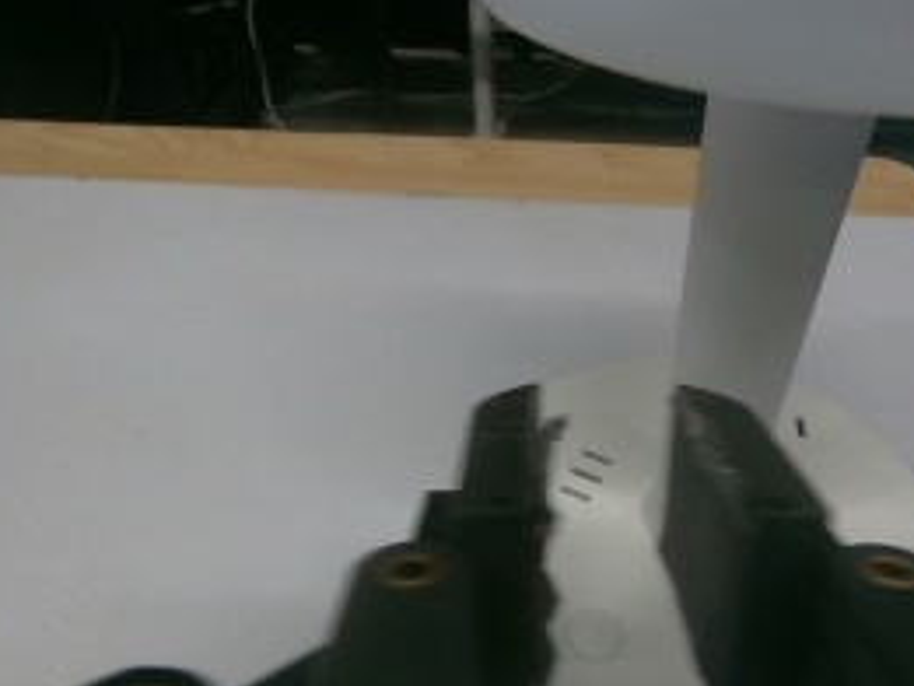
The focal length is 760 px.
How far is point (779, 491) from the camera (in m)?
0.079
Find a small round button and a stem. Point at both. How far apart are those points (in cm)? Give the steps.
Small round button: at (597, 635), depth ≈ 15.3 cm
Stem: at (761, 236), depth ≈ 11.5 cm
Gap in the image plane ≈ 7.5 cm
Depth gap = 15.3 − 11.5 = 3.8 cm
Total distance = √(gap in the image plane² + depth gap²) = √(7.5² + 3.8²) = 8.4 cm
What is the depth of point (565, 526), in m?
0.172
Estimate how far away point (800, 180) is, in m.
0.108
